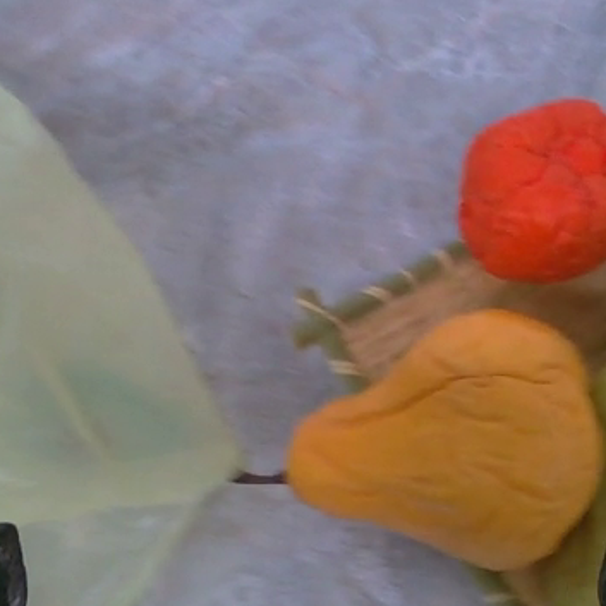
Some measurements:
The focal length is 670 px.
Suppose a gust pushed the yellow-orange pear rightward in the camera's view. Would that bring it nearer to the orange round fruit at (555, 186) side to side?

Yes.

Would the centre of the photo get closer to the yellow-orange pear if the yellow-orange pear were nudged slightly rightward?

No.

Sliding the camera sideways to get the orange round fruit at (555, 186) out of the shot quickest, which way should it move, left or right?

Left.

